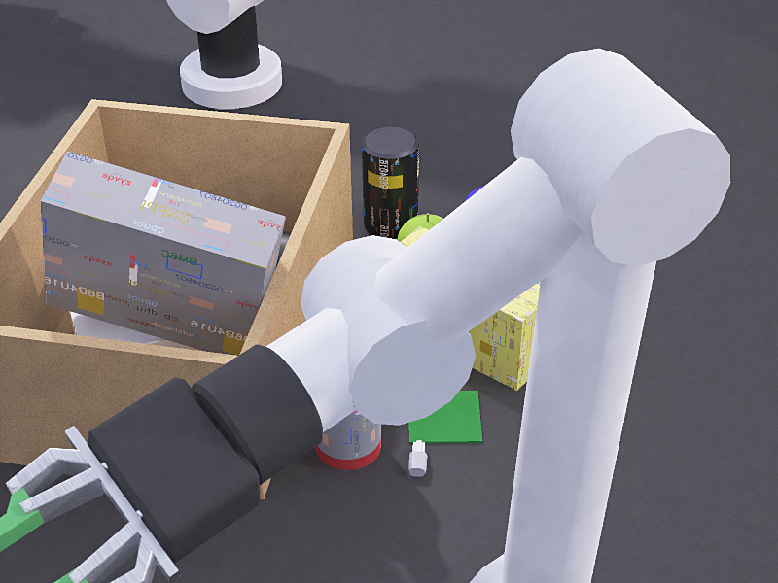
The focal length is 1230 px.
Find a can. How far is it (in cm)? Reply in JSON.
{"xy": [389, 180], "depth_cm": 140.8}
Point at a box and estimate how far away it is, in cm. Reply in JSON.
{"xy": [156, 255], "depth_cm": 109.7}
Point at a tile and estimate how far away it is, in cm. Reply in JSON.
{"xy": [450, 422], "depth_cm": 122.7}
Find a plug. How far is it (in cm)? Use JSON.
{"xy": [417, 460], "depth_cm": 117.3}
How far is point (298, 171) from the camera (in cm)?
138.8
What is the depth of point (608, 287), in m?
0.635
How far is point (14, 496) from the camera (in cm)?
65.0
